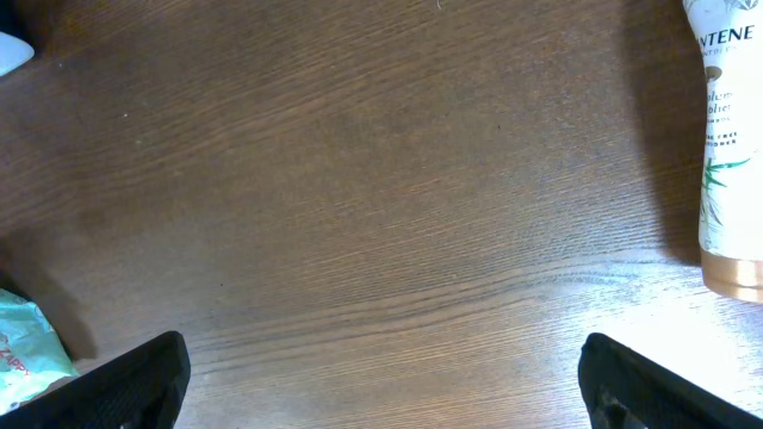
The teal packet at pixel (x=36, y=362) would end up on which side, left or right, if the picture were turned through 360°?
left
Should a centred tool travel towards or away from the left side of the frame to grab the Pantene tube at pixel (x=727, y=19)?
away from
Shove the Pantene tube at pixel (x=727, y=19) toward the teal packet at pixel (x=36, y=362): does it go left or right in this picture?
left
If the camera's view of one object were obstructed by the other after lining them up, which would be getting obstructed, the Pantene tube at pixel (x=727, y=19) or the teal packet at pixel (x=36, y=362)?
the teal packet
